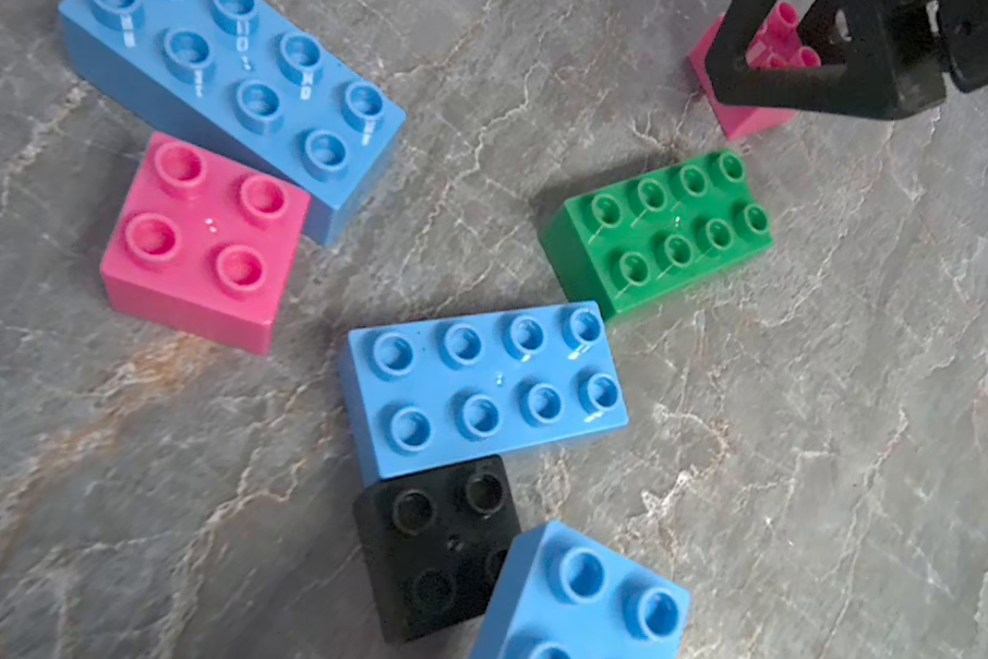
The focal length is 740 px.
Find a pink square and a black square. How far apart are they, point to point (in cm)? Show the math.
Pink square: at (196, 264), depth ~ 15.0 cm
Black square: at (436, 518), depth ~ 16.0 cm
Offset across the image ~ 6.8 cm
Depth offset = 16.0 - 15.0 = 1.0 cm
Straight-line distance = sqrt(offset across the image**2 + depth offset**2) = sqrt(6.8**2 + 1.0**2) = 6.9 cm
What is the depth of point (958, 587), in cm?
25.6
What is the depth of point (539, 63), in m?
0.225
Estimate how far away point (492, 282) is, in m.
0.201
